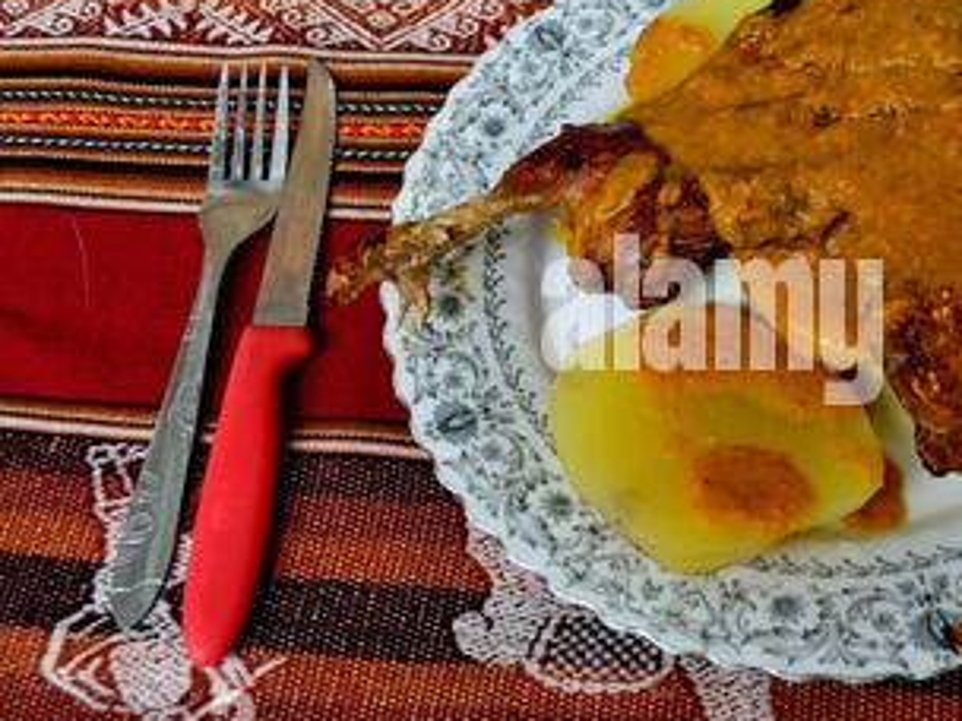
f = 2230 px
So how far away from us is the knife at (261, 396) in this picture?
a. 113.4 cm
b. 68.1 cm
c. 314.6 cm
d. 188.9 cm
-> b. 68.1 cm
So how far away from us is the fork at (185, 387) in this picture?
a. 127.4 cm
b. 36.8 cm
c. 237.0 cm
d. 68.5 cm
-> d. 68.5 cm
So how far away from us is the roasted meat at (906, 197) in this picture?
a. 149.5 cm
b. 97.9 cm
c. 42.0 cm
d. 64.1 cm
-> d. 64.1 cm
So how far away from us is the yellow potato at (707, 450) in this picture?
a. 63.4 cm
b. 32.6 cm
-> a. 63.4 cm
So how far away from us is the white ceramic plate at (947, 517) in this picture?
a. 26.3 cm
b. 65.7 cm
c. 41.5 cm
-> b. 65.7 cm
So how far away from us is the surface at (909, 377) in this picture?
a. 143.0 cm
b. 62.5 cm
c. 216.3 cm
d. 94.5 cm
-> b. 62.5 cm
